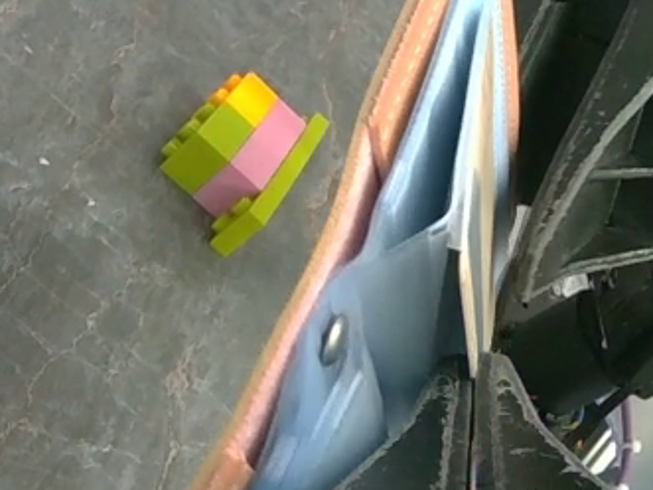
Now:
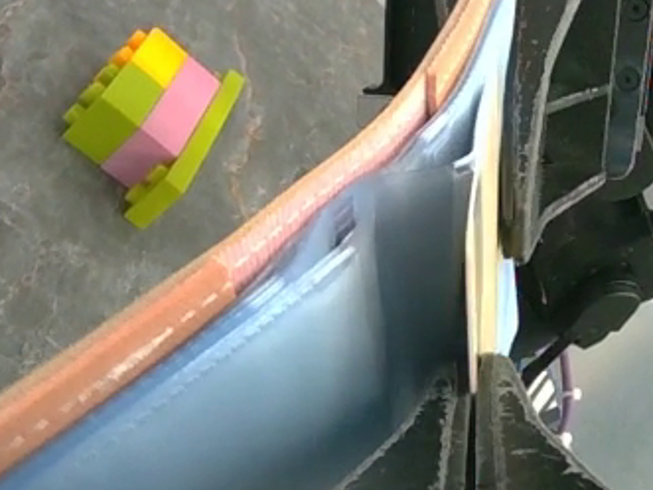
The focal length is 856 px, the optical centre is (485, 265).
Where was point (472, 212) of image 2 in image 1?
moved
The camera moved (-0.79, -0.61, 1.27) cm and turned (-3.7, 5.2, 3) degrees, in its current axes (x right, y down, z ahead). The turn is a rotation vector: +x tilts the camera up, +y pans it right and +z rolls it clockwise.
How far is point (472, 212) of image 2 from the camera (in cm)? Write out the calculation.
In image 1: it moved, so can't triangulate
Estimated depth ~ 12.7 cm
